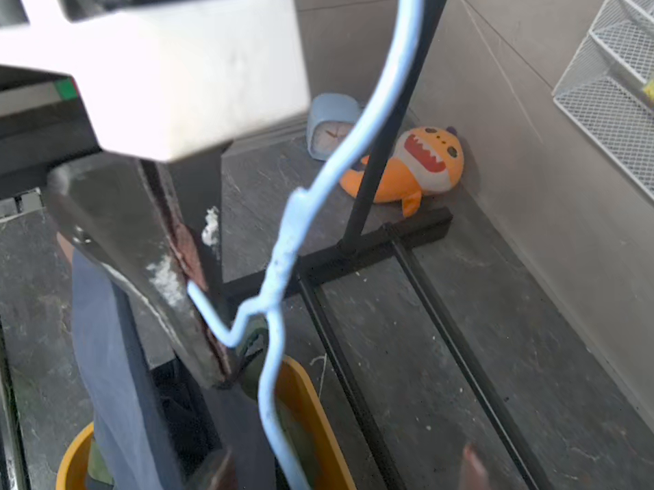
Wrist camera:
- Camera-to-spot at (646, 122) range?
A: 19.9in
B: 35.2in
- A
- Please verify whether the lens is less than 10in from the spot at (595, 397).
A: Yes
B: No
- B
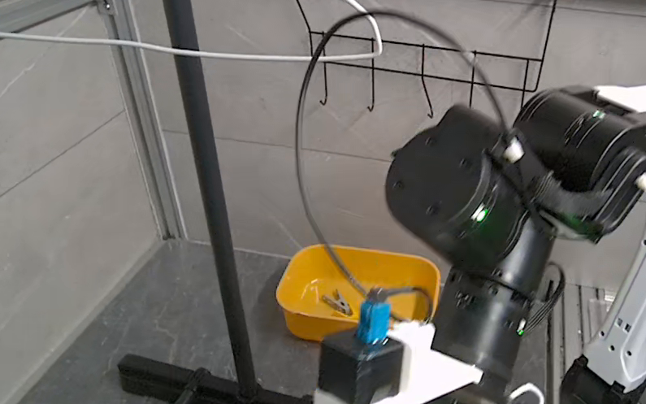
- Camera-to-spot at (288, 293) range?
A: 7.4in
B: 35.1in
C: 16.1in
- B
- Please verify whether the lens is less than 30in from the spot at (508, 185).
A: Yes
B: No
- A
